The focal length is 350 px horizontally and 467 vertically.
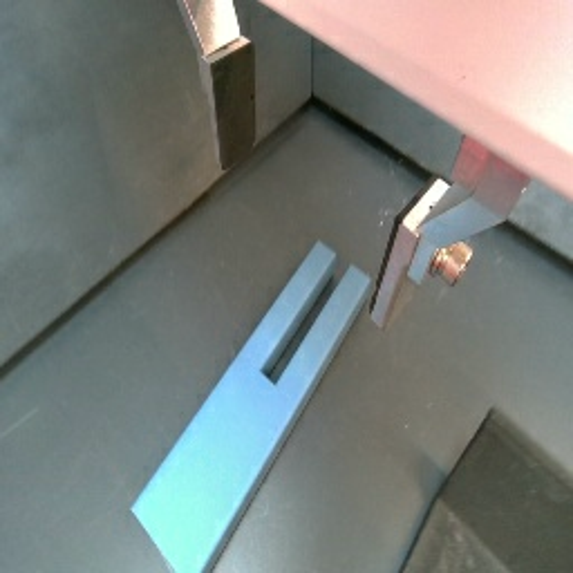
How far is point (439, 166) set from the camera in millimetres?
254

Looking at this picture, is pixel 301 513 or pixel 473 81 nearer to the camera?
pixel 473 81

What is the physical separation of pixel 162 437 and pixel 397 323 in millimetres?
144

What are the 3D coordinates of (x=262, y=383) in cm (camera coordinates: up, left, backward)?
(-3.7, 0.9, -18.2)

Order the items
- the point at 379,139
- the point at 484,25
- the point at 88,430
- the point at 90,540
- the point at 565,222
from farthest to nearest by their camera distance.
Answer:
the point at 379,139
the point at 565,222
the point at 88,430
the point at 90,540
the point at 484,25

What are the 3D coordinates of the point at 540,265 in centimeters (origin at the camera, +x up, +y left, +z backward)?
(1.2, -17.2, -22.9)

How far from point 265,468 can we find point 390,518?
0.204 ft

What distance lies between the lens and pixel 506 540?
14.9 cm

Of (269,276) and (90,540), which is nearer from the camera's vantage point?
(90,540)

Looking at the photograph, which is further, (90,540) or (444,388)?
(444,388)

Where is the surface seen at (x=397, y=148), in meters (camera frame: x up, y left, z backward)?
(0.081, -0.091, -0.269)

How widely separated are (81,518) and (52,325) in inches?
3.59

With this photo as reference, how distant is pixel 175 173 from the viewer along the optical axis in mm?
247

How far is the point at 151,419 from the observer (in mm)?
191

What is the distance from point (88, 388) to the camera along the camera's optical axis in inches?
7.89

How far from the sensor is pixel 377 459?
0.178 metres

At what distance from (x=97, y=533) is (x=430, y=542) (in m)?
0.156

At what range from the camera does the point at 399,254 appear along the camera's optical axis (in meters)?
0.114

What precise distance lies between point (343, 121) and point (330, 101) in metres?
0.017

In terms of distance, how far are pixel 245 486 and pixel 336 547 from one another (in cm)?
4.8

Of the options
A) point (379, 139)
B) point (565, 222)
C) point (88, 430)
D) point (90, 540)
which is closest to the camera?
point (90, 540)

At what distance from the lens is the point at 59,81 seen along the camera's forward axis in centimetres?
20.9

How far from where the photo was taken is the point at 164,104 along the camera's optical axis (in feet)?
0.790
